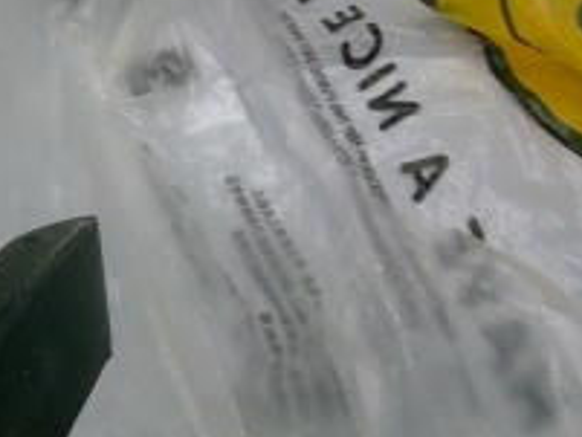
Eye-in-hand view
Could you estimate how much farther the spot at pixel (511,99) is from the camera than the spot at pixel (39,371), in mm?
=> About 113 millimeters
Depth estimate for the spot at pixel (4,18), please. Give it in mm.
=> About 165 millimeters
Please report the distance between the lens and the spot at pixel (253,94). Give it in mm.
=> About 194 millimeters
Please compute the straight-line distance between the spot at pixel (125,70) and the spot at pixel (131,334). Give it in mm.
=> About 84 millimeters
What's the distance to the spot at pixel (125,70) from the camera position, in mm?
=> About 197 millimeters
How much distance lies between the spot at pixel (4,18) and the spot at pixel (39,371), point to point, in mm?
=> About 121 millimeters
